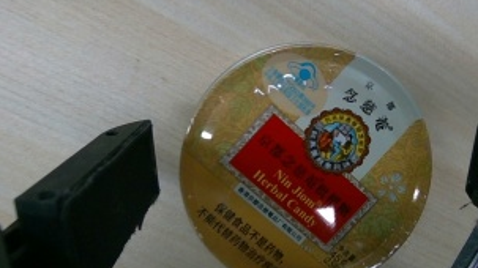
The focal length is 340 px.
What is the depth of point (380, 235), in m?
0.097
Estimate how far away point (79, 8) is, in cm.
10.6
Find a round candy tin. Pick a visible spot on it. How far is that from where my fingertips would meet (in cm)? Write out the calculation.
Where the fingertips would meet: pixel (308, 133), depth ~ 11.2 cm
Round candy tin: pixel (306, 156), depth ~ 9.3 cm
Forward = object depth - fingertip depth = 9.3 - 11.2 = -1.9 cm
Right of the fingertips ~ -0.2 cm
Down from the fingertips ~ 0.5 cm
Straight-line distance = sqrt(forward**2 + right**2 + down**2) = sqrt((-1.9)**2 + (-0.2)**2 + 0.5**2) = 2.0 cm
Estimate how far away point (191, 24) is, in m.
0.109
